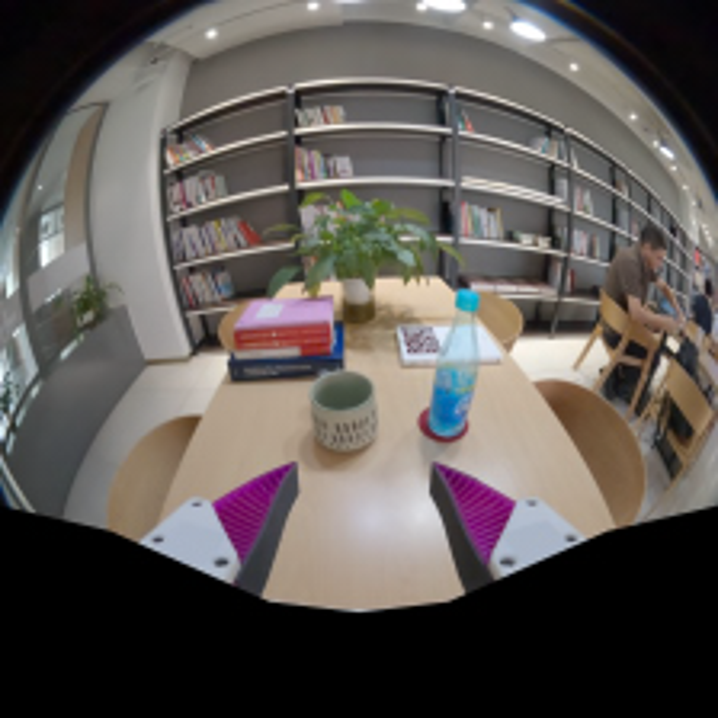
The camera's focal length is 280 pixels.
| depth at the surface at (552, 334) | 2.16 meters |
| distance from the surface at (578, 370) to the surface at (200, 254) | 3.16 meters |
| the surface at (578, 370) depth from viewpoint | 1.74 meters |
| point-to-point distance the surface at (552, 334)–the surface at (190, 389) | 3.12 meters |
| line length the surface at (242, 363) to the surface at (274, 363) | 0.07 meters |
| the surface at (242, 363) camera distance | 0.56 meters |
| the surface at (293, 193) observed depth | 1.60 meters |
